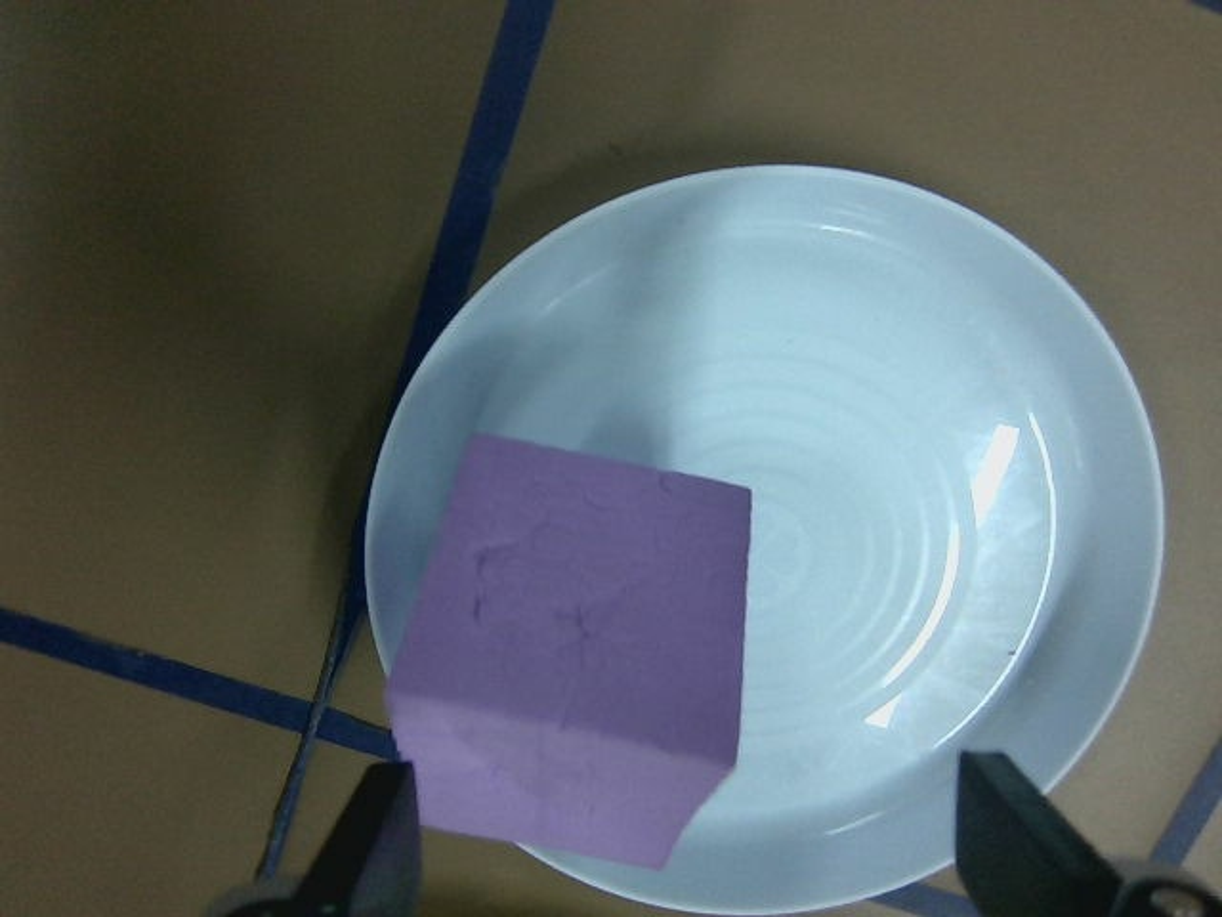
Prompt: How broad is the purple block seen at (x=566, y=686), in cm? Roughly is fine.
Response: 6 cm

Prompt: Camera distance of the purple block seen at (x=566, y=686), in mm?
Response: 155 mm

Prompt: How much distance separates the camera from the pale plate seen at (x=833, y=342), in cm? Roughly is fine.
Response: 22 cm

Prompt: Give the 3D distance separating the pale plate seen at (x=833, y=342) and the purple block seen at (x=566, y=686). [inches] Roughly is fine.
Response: 5 in

